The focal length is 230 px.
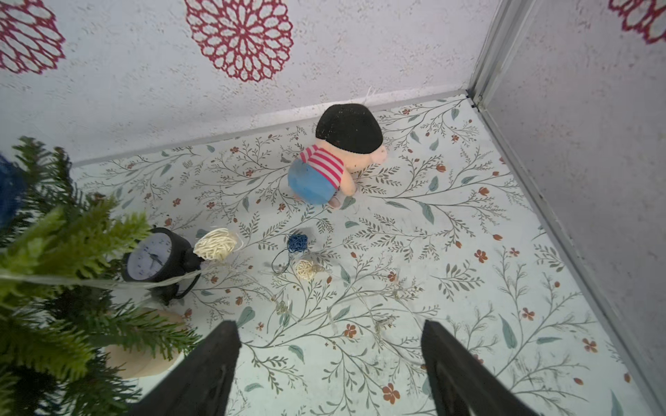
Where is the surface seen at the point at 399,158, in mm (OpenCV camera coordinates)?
(128, -78, 431)

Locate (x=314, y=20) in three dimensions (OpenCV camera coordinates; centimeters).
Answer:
(-2.6, -29.4, 40.0)

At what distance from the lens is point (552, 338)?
276mm

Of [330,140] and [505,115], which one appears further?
[505,115]

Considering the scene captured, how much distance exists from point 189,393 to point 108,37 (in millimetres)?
551

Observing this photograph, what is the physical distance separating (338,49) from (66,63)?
0.48 metres

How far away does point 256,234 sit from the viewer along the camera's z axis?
0.39m

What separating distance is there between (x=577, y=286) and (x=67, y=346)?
0.48 m

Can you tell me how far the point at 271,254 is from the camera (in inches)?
14.71

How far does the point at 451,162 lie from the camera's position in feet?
1.35

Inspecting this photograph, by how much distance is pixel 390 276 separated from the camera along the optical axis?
0.33 meters

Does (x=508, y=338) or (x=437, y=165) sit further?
(x=437, y=165)

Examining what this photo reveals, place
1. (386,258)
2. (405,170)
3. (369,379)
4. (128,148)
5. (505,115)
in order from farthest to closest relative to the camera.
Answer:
(128,148) > (505,115) > (405,170) > (386,258) > (369,379)

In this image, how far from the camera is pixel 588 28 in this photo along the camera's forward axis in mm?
305

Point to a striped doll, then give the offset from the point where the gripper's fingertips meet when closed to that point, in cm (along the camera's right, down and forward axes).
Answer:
[324,170], offset (-0.9, -9.9, 25.9)

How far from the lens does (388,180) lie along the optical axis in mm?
411

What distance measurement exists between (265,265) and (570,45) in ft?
1.76

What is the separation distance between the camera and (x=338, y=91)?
1.671ft

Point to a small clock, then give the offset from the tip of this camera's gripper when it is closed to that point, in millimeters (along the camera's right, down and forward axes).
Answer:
(155,259), offset (-270, 29, 262)
